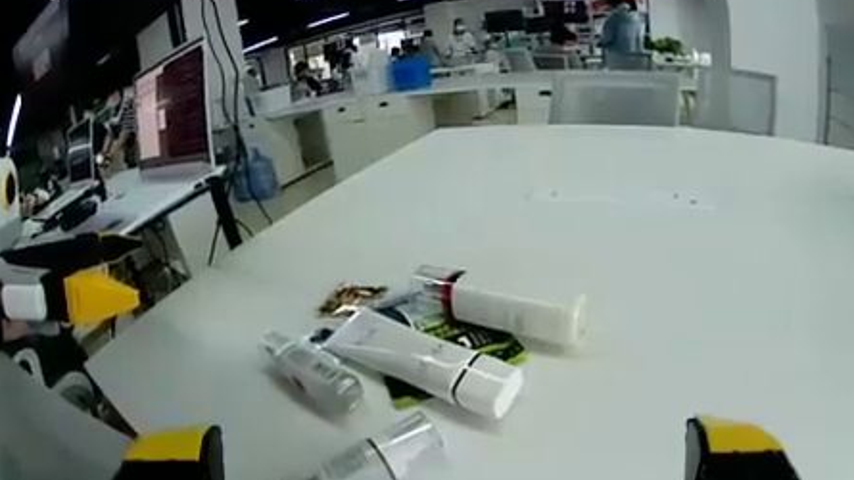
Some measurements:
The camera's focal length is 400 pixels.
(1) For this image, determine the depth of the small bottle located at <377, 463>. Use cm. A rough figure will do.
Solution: About 22 cm.
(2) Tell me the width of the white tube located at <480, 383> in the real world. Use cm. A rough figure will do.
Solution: About 4 cm.
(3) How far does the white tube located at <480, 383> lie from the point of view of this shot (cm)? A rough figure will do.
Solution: About 27 cm.
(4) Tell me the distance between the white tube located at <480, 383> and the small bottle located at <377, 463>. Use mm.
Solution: About 92 mm.
